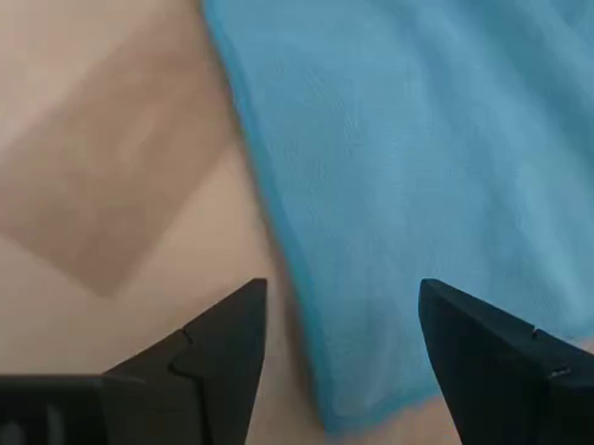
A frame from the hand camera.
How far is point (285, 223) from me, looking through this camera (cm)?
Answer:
It's roughly 13.0cm from the lens.
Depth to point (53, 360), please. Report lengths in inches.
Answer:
The depth is 4.1in.
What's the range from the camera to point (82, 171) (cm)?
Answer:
The camera is 12.2cm from point (82, 171).
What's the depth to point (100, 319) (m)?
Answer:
0.109m.
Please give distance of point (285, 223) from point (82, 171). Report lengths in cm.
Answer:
My estimate is 6.4cm.
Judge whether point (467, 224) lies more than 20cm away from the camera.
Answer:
No
